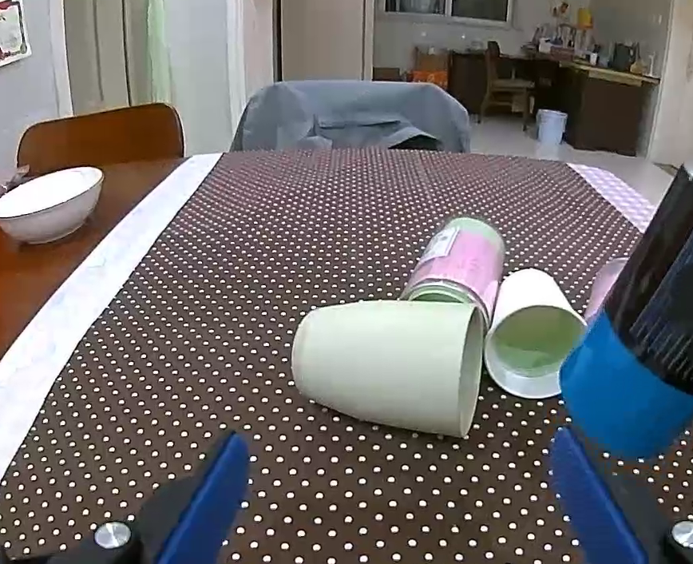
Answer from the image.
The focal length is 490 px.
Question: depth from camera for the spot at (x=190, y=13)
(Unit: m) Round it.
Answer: Close to 2.04 meters.

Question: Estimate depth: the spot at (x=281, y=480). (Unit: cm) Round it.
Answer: Somewhere near 26 centimeters.

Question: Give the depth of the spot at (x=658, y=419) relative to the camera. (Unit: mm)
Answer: Looks like 151 millimeters.

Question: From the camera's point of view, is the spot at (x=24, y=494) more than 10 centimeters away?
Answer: yes

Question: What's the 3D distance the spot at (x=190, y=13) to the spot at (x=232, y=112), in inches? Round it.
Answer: Looks like 22 inches.

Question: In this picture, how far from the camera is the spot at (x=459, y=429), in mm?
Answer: 257 millimeters or so.

